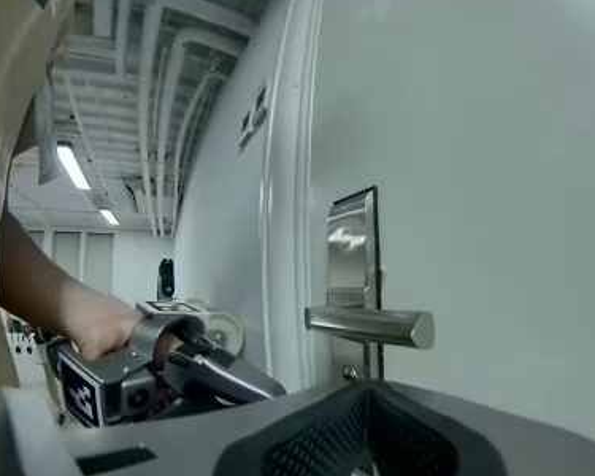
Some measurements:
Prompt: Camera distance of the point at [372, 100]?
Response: 24.9 centimeters

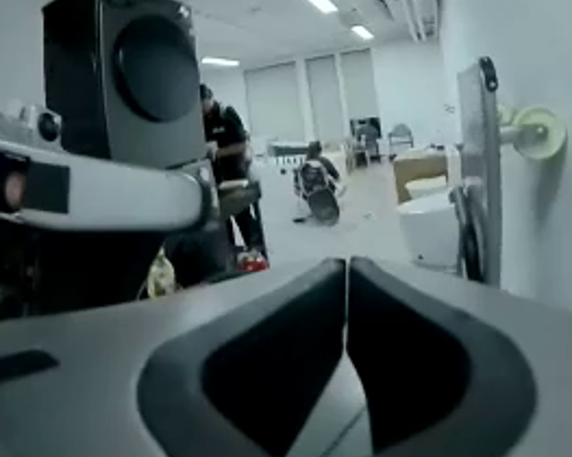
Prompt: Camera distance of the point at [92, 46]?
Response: 110.3 centimeters

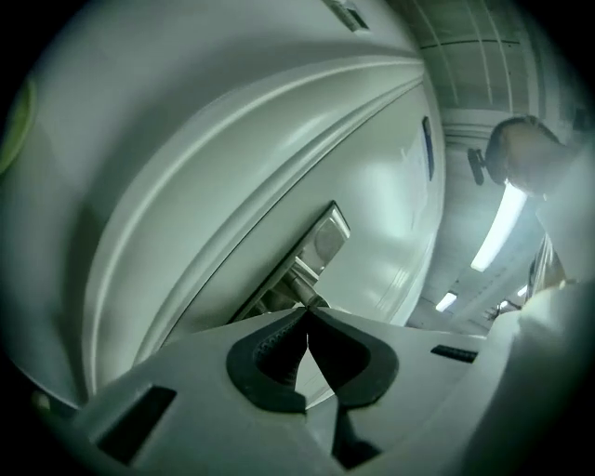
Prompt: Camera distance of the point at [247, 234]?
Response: 15.3 centimeters

